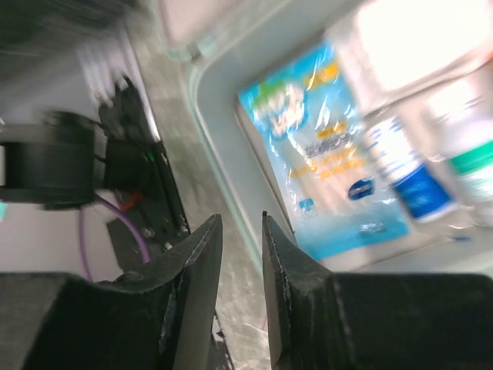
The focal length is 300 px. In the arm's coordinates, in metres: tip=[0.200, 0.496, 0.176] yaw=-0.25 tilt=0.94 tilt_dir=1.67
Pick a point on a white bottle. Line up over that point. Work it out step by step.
White bottle: at (461, 111)
Going straight down, the gripper lands at: (315, 200)
Error right in the image ≈ 0.108 m
Error up in the image ≈ 0.066 m
Image right, in the arm's axes = (cos(yaw), sin(yaw)) = (cos(-0.25), sin(-0.25)) = (0.969, -0.247)
Image up, in the arm's axes = (-sin(yaw), cos(yaw)) = (0.247, 0.969)
Move = error right × image right + error up × image up = 0.108 × (0.969, -0.247) + 0.066 × (0.247, 0.969) = (0.121, 0.037) m
Goal = tip + move = (0.200, 0.496) + (0.121, 0.037) = (0.321, 0.533) m
Distance to move = √(0.121² + 0.037²) = 0.127 m
Lined up already (within 0.02 m)? 0.127 ≥ 0.02, so no
